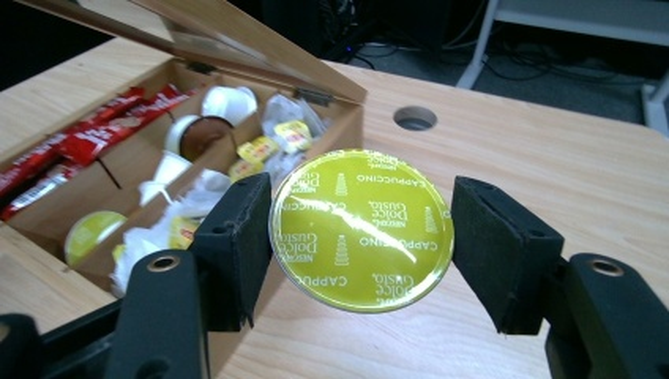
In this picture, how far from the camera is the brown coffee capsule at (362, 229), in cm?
8.7 centimeters
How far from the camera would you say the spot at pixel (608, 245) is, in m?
0.272 meters
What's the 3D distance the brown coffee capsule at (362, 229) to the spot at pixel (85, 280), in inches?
6.9 inches
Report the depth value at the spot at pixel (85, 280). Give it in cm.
18.3 centimeters
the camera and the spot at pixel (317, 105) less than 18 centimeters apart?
Nope
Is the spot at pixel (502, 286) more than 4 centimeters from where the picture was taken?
Yep
